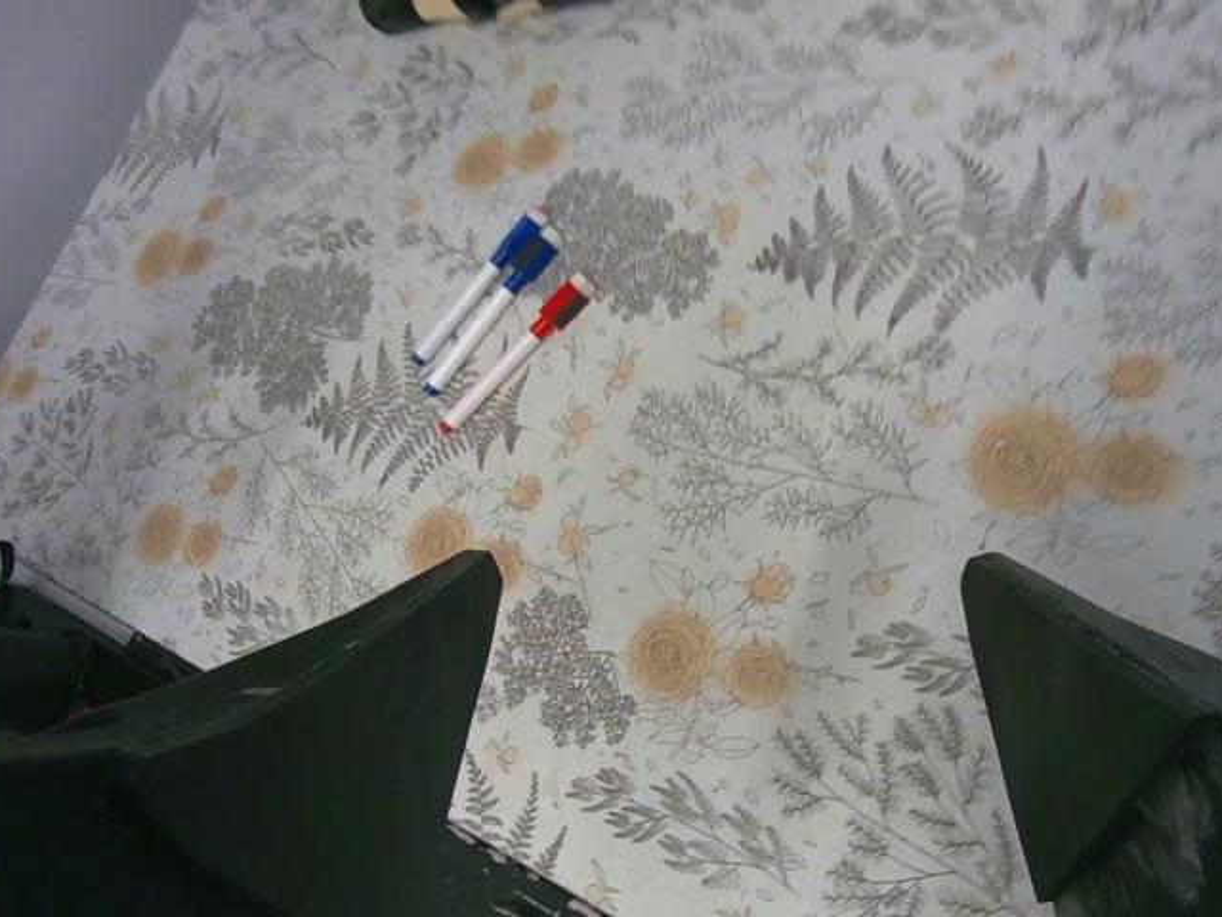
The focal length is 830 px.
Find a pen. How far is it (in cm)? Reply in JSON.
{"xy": [571, 297], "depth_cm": 43.3}
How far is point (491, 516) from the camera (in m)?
0.422
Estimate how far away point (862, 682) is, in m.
0.335
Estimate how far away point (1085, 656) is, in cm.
9.8
